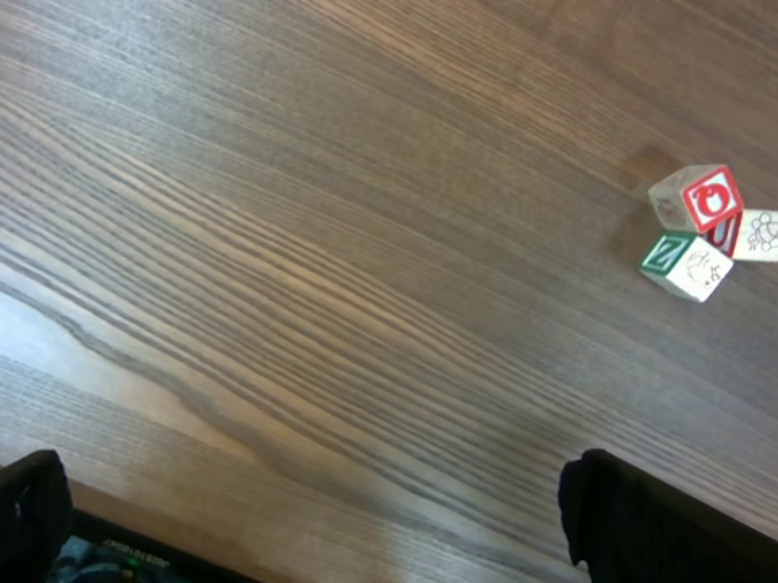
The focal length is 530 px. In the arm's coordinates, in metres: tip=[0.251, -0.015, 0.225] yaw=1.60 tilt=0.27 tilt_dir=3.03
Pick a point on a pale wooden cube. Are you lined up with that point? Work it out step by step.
Pale wooden cube: at (684, 264)
Spot straight below the gripper: (308, 275)
Offset right in the image ~ 0.221 m
Offset up in the image ~ 0.012 m
Image right, in the arm's axes = (cos(yaw), sin(yaw)) = (cos(1.60), sin(1.60)) = (-0.029, 1.000)
Image up, in the arm's axes = (-sin(yaw), cos(yaw)) = (-1.000, -0.029)
Move = offset right * image right + offset up * image up = 0.221 * (-0.029, 1.000) + 0.012 * (-1.000, -0.029) = (-0.018, 0.221) m
New position = tip + move = (0.251, -0.015) + (-0.018, 0.221) = (0.233, 0.206) m
Length of the move = sqrt((-0.018)**2 + 0.221**2) = 0.222 m
Lined up (within 0.02 m)? 0.222 >= 0.02, so no
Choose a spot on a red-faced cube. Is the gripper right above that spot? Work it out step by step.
Red-faced cube: at (696, 200)
Spot straight below the gripper: (308, 275)
Offset right in the image ~ 0.224 m
Offset up in the image ~ 0.049 m
Image right, in the arm's axes = (cos(yaw), sin(yaw)) = (cos(1.60), sin(1.60)) = (-0.029, 1.000)
Image up, in the arm's axes = (-sin(yaw), cos(yaw)) = (-1.000, -0.029)
Move = offset right * image right + offset up * image up = 0.224 * (-0.029, 1.000) + 0.049 * (-1.000, -0.029) = (-0.055, 0.223) m
New position = tip + move = (0.251, -0.015) + (-0.055, 0.223) = (0.196, 0.208) m
Length of the move = sqrt((-0.055)**2 + 0.223**2) = 0.230 m
Lined up (within 0.02 m)? 0.230 >= 0.02, so no
